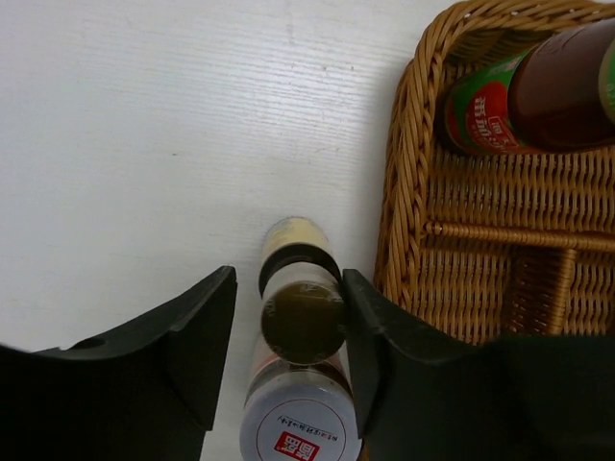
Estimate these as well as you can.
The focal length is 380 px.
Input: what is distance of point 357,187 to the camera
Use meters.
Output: 0.264 meters
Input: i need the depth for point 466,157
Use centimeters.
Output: 25.5 centimeters
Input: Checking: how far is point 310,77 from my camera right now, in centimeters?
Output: 25.3 centimeters
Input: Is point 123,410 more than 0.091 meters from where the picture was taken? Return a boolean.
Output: False
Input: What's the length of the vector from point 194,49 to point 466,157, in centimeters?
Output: 19.6 centimeters
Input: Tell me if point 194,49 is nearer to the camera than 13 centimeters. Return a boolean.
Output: False
